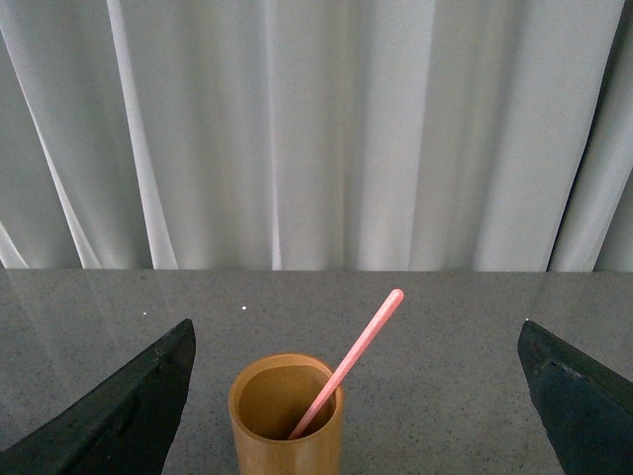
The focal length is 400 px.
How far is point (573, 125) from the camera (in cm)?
53.4
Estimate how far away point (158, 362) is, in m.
0.08
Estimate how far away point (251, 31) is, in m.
0.49
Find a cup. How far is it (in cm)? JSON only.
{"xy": [273, 391], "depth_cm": 31.6}
